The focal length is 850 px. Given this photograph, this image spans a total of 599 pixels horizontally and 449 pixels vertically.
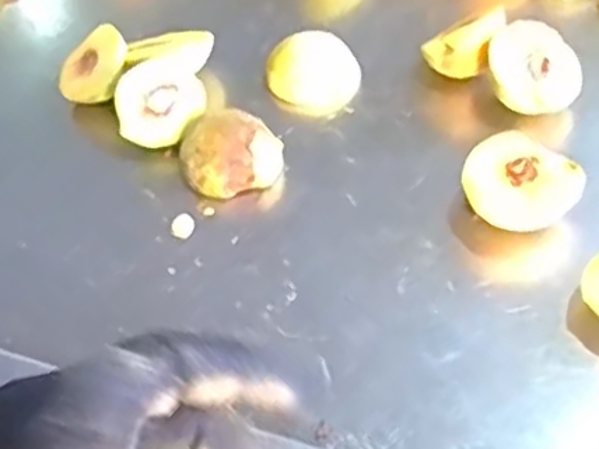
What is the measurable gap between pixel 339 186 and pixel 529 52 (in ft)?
0.536

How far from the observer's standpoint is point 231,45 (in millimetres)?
680

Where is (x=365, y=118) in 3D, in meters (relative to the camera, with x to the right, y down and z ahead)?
(0.049, -0.078, 0.624)

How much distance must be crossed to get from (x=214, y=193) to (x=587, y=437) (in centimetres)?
28.2

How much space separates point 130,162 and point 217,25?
0.147 metres

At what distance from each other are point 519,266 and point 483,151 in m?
0.076

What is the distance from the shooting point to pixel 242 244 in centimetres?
55.9

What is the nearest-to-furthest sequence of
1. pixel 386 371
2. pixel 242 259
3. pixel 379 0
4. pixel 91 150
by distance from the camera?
1. pixel 386 371
2. pixel 242 259
3. pixel 91 150
4. pixel 379 0

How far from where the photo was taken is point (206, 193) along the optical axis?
578 millimetres

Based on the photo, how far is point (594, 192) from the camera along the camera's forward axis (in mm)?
567

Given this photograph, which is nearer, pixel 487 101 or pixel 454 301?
pixel 454 301

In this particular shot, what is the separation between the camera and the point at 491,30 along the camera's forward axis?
598 mm

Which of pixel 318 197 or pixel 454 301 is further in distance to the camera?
pixel 318 197

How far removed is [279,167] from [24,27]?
13.16 inches

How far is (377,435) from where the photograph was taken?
46.2 centimetres

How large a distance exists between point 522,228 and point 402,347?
0.110 meters

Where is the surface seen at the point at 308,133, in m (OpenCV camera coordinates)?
(0.007, -0.065, 0.616)

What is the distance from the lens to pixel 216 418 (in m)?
0.254

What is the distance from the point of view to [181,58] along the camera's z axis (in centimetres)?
61.9

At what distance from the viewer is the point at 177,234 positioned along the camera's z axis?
56.7cm

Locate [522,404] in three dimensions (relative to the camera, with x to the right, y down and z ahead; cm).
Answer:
(12.4, 10.0, 46.4)

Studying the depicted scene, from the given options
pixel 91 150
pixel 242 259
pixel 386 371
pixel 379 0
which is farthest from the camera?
pixel 379 0
